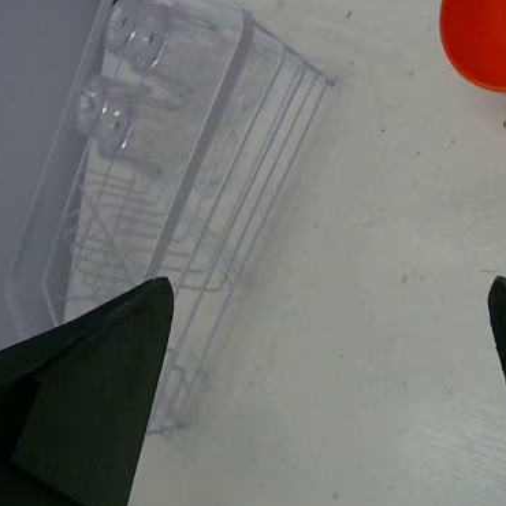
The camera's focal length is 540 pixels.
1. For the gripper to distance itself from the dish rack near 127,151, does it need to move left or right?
right
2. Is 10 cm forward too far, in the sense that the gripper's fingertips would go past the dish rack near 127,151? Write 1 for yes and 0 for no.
0
